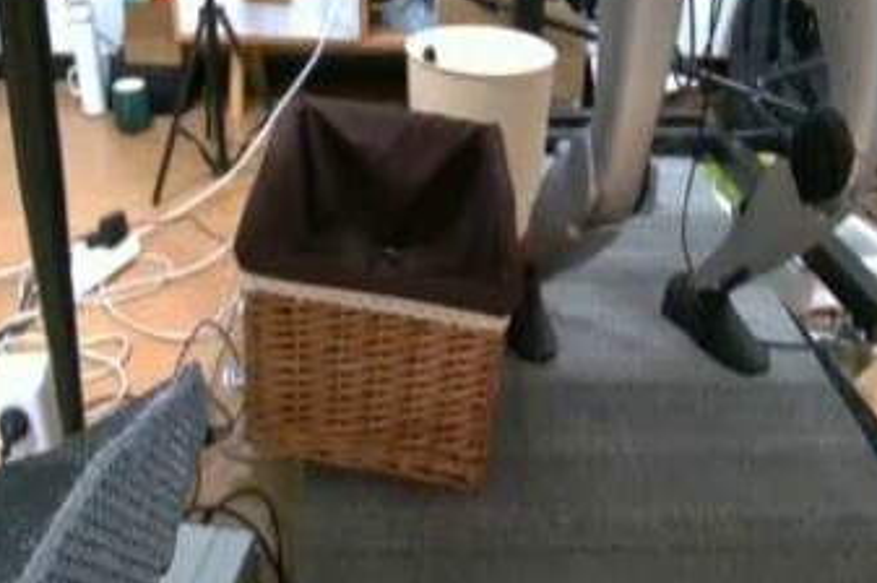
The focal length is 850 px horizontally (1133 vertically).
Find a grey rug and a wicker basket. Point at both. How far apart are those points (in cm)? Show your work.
Grey rug: at (662, 482), depth ≈ 108.7 cm
Wicker basket: at (378, 383), depth ≈ 100.1 cm
Gap across the image ≈ 36.7 cm
Depth gap = 108.7 - 100.1 = 8.6 cm
Distance = √(gap across the image² + depth gap²) = √(36.7² + 8.6²) = 37.7 cm
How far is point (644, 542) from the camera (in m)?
1.04
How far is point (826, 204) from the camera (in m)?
1.10
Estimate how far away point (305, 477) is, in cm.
105.8
